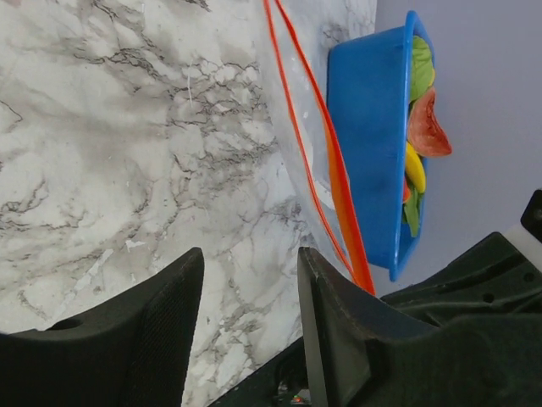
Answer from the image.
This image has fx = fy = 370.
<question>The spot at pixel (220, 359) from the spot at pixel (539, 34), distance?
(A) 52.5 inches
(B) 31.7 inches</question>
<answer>B</answer>
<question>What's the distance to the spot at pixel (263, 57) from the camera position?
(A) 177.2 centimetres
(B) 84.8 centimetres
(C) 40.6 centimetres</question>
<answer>C</answer>
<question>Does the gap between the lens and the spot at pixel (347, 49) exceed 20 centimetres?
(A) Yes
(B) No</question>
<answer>A</answer>
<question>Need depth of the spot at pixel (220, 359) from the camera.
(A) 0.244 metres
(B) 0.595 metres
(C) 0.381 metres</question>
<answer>C</answer>
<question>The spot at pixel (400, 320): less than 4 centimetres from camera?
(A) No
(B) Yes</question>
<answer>A</answer>
